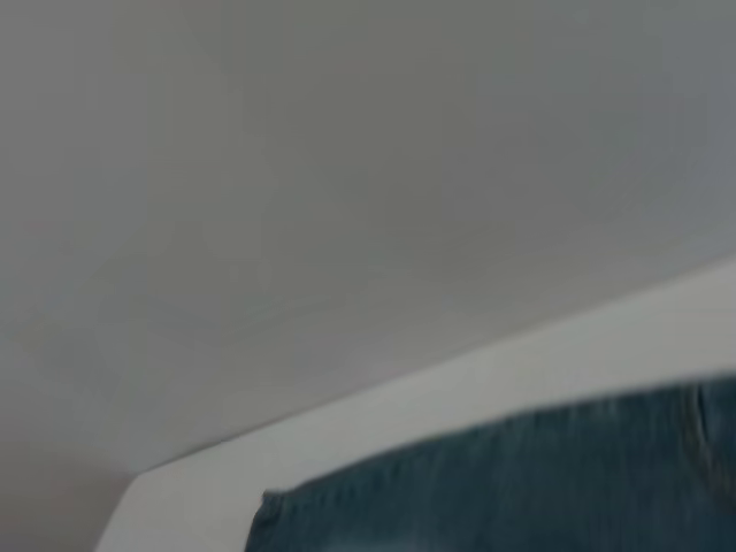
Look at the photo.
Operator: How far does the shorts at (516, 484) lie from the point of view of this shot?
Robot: It's roughly 37.8 centimetres from the lens.
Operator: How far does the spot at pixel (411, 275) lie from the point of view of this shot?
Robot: It's roughly 45.9 centimetres from the lens.
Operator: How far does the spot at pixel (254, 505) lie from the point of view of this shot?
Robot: It's roughly 60.5 centimetres from the lens.
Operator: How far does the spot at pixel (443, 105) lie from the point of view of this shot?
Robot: It's roughly 35.1 centimetres from the lens.
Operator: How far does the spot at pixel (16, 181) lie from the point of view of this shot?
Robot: It's roughly 47.7 centimetres from the lens.
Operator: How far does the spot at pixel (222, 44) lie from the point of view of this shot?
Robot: It's roughly 35.5 centimetres from the lens.
